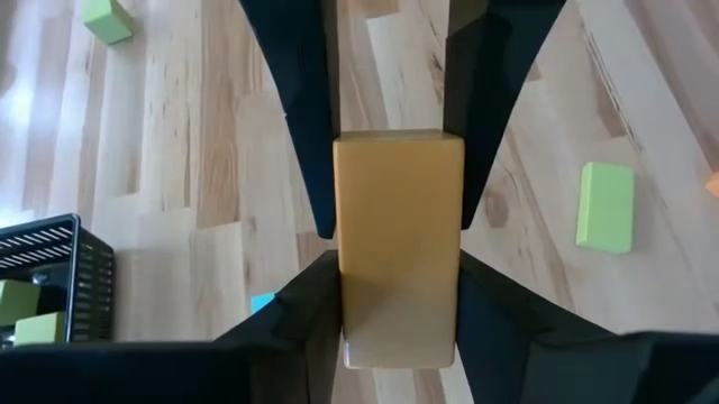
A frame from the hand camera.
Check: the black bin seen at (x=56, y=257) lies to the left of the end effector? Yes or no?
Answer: yes
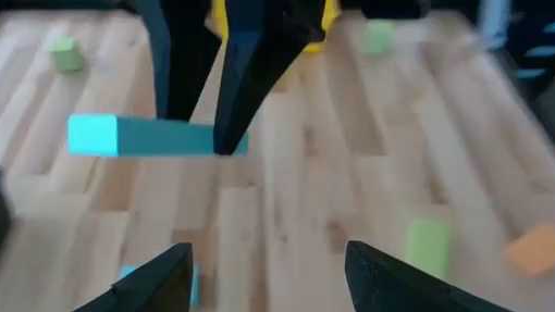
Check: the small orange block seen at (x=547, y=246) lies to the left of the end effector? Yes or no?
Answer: no
